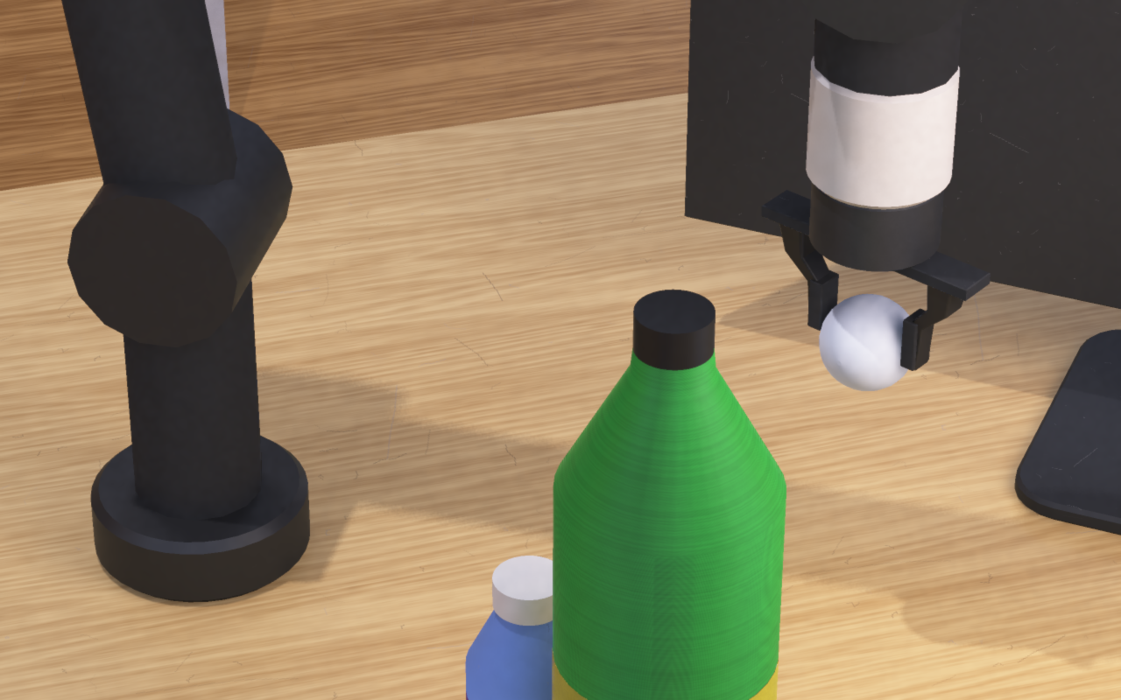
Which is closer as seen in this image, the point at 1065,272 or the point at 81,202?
the point at 1065,272

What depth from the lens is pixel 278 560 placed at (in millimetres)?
1614

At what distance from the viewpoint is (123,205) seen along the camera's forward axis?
4.921 feet

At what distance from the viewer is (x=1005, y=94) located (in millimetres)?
1647

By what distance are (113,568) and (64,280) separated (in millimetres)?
276

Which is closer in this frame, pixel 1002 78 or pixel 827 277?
pixel 827 277

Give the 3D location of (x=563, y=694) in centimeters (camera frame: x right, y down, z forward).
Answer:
(0.1, 13.3, 132.1)

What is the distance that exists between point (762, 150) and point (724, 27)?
0.069 metres

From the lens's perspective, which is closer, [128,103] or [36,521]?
[128,103]

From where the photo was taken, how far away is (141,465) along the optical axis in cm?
160.2

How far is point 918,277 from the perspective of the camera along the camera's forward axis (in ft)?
4.767

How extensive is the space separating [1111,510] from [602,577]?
0.462 meters

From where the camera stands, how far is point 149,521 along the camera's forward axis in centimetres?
160.4

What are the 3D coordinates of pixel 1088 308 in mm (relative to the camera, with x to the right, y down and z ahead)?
(281, -22, 1827)

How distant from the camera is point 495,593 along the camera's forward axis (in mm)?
1389

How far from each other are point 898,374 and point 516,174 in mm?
495

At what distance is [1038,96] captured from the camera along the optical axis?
1641 millimetres

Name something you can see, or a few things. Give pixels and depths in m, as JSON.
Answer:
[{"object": "ball", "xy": [863, 342], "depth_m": 1.481}]
